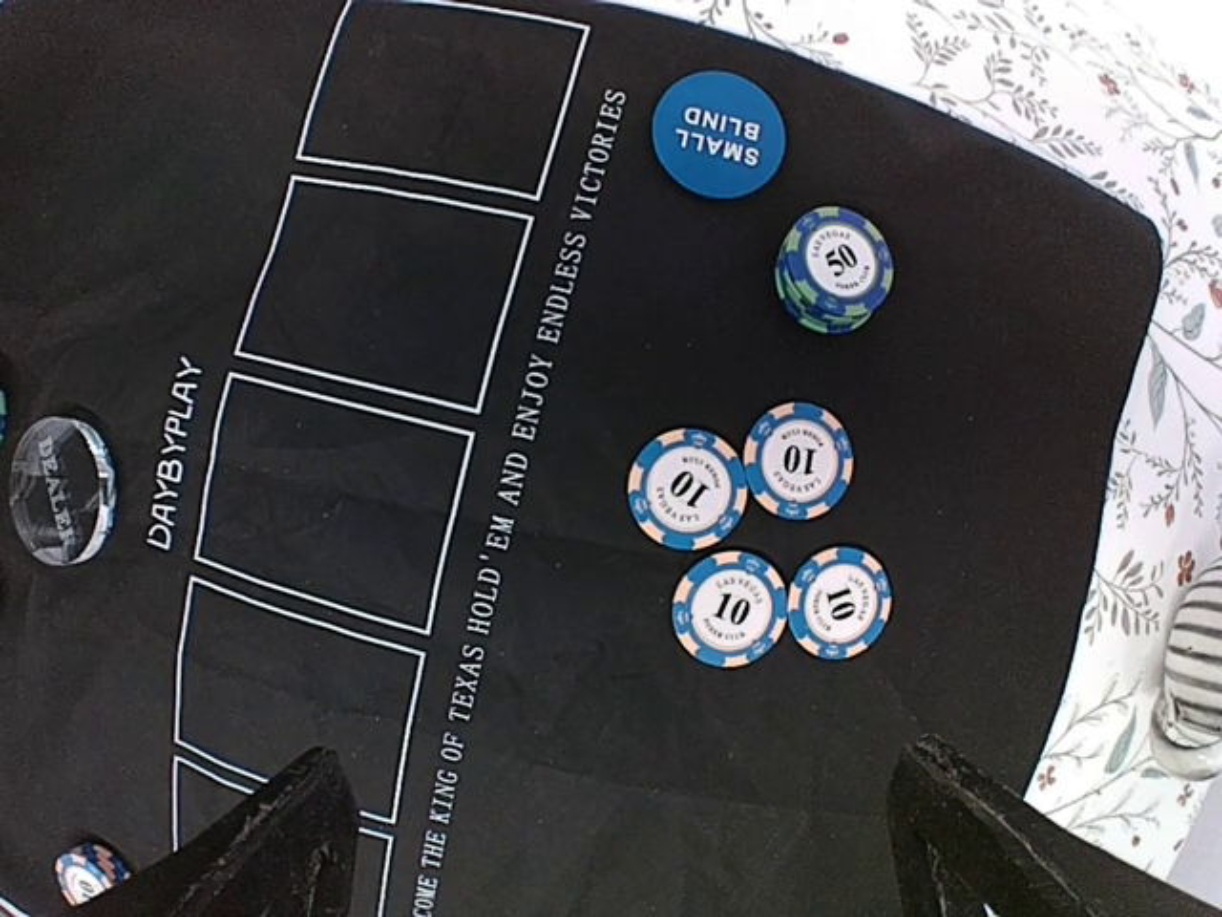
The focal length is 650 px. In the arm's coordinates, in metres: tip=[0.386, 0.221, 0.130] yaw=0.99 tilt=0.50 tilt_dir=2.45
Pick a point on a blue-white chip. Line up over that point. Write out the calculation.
Blue-white chip: pixel (728, 612)
Spot straight below the gripper: (598, 636)
Offset right in the image: about 0.043 m
Offset up in the image: about 0.007 m
Image right, in the arm's axes = (cos(yaw), sin(yaw)) = (cos(0.99), sin(0.99)) = (0.549, 0.836)
Image up, in the arm's axes = (-sin(yaw), cos(yaw)) = (-0.836, 0.549)
Move = offset right * image right + offset up * image up = 0.043 * (0.549, 0.836) + 0.007 * (-0.836, 0.549) = (0.018, 0.040) m
New position = tip + move = (0.386, 0.221) + (0.018, 0.040) = (0.404, 0.261) m
Length of the move = sqrt(0.018^2 + 0.040^2) = 0.044 m
Lined up to begin with (within 0.02 m)? 0.044 >= 0.02, so no
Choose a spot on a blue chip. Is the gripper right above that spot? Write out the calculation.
Blue chip: pixel (718, 128)
Spot straight below the gripper: (598, 636)
Offset right in the image: about 0.046 m
Offset up in the image: about 0.175 m
Image right, in the arm's axes = (cos(yaw), sin(yaw)) = (cos(0.99), sin(0.99)) = (0.549, 0.836)
Image up, in the arm's axes = (-sin(yaw), cos(yaw)) = (-0.836, 0.549)
Move = offset right * image right + offset up * image up = 0.046 * (0.549, 0.836) + 0.175 * (-0.836, 0.549) = (-0.121, 0.135) m
New position = tip + move = (0.386, 0.221) + (-0.121, 0.135) = (0.265, 0.356) m
Length of the move = sqrt((-0.121)^2 + 0.135^2) = 0.181 m
Lined up (within 0.02 m)? 0.181 >= 0.02, so no
